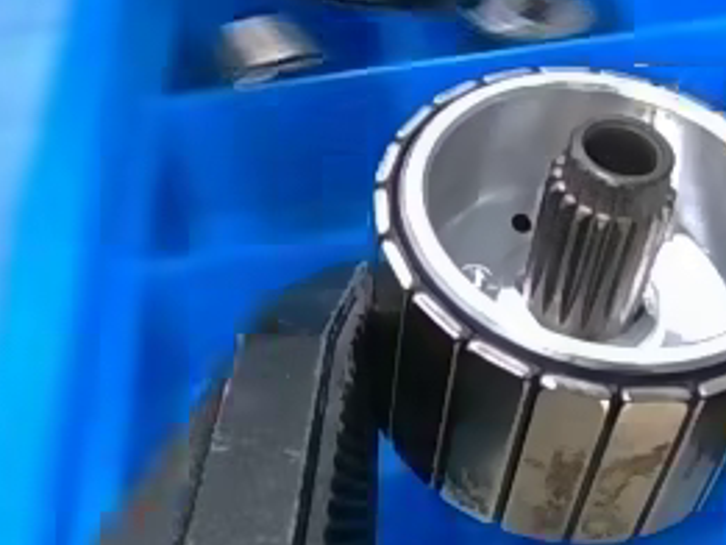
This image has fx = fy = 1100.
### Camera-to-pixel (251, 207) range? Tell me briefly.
0.227 metres or so.

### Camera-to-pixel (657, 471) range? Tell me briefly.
0.082 metres or so.

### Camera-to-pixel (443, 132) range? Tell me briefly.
0.090 metres or so.

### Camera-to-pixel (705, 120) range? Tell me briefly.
0.091 metres or so.

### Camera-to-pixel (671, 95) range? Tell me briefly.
0.094 metres or so.

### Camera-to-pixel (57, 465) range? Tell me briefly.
0.149 metres or so.

